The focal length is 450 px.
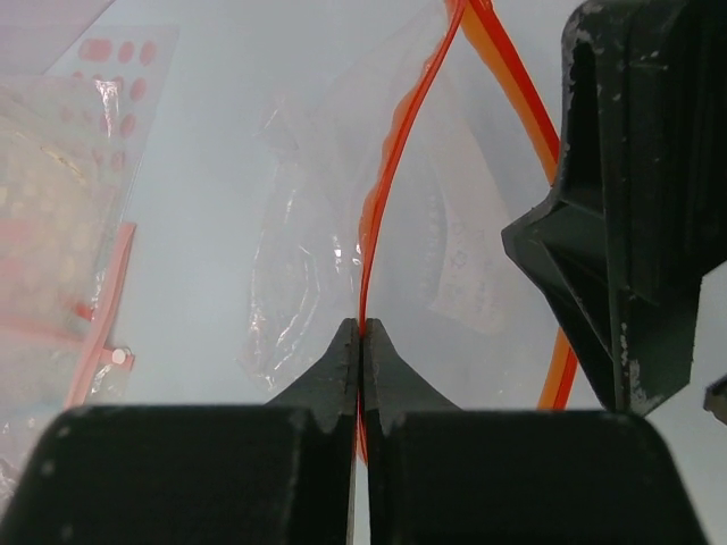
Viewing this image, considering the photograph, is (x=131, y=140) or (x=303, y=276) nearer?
(x=303, y=276)

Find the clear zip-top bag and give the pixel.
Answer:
[295,284]

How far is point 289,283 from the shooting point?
346 millimetres

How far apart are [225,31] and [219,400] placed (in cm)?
32.8

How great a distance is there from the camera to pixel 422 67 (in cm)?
31.7

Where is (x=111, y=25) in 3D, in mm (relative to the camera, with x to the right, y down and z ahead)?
(-275, -259, 495)

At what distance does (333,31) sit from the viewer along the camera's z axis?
0.356 m

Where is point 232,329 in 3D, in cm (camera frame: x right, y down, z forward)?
(-10.8, 5.5, 36.8)

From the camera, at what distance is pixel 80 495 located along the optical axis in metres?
0.031

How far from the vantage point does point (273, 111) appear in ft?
1.230

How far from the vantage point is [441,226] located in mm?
295

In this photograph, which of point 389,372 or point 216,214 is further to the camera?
point 216,214

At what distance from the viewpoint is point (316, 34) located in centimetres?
36.3

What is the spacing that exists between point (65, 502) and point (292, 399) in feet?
0.178

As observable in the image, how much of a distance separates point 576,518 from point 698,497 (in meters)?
0.268

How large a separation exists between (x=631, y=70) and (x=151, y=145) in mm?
449

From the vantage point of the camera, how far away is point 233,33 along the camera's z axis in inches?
16.04

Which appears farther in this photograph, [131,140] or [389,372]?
[131,140]
